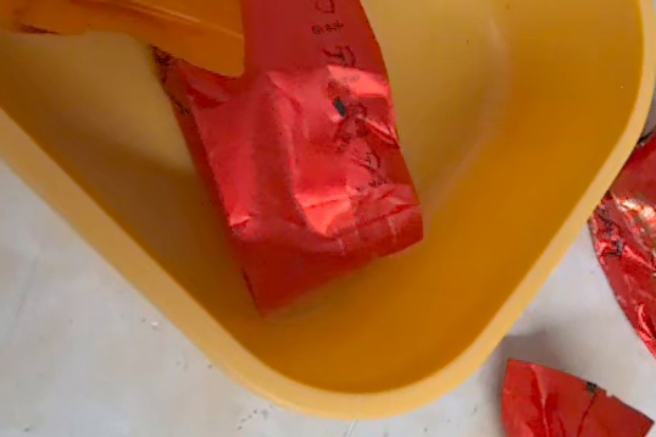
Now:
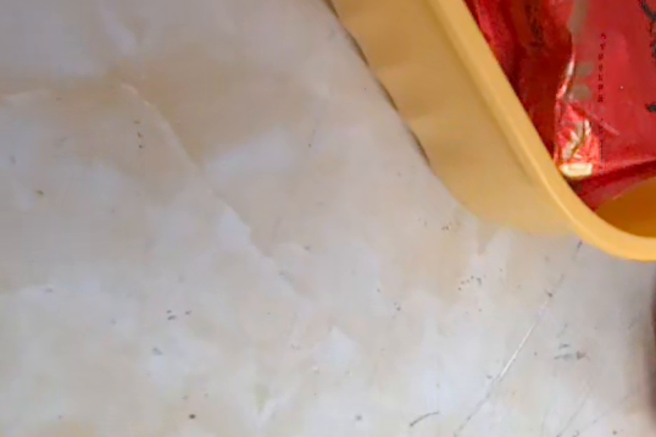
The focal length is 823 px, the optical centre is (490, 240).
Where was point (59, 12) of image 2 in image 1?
out of view
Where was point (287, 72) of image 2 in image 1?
out of view
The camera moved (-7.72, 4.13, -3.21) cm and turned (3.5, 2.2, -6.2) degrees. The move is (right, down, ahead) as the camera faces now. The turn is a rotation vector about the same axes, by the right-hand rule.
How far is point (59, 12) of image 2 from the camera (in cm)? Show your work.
Match in image 1: out of view, so can't triangulate
Estimated depth: about 19.6 cm
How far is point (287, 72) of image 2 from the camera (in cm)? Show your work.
Match in image 1: out of view, so can't triangulate
Estimated depth: about 23.0 cm
